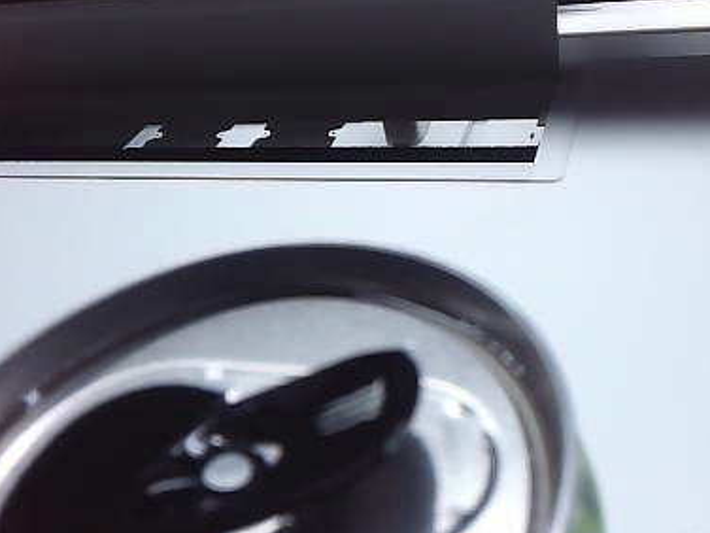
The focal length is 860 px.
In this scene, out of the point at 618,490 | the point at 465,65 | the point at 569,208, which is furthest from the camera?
the point at 465,65

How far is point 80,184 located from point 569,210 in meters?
0.243

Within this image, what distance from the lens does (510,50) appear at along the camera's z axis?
0.427 m

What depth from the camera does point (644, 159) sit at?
1.157 feet

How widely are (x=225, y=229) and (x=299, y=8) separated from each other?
14.5 centimetres

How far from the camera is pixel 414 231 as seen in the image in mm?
343

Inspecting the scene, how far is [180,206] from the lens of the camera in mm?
399

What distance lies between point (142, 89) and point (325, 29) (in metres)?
0.126

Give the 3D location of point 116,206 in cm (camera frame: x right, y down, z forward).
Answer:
(-11.1, -2.8, 41.1)

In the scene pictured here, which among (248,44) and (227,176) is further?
(248,44)

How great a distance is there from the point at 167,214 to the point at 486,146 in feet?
0.484

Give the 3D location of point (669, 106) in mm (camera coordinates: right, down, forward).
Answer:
(145, -74, 384)

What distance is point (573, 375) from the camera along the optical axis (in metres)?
0.262

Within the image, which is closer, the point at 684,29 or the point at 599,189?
the point at 599,189

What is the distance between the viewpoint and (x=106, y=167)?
17.48 inches

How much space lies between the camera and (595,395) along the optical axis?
253mm

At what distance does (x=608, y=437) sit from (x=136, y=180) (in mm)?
275

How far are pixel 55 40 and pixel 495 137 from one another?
27.8 centimetres

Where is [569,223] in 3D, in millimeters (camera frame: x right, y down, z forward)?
(83, -16, 327)

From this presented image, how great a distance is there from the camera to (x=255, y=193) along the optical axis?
0.396 metres

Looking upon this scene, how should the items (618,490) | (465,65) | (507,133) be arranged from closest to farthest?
(618,490) < (507,133) < (465,65)

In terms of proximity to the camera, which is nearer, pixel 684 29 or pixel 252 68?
pixel 684 29

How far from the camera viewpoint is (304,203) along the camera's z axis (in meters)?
0.379
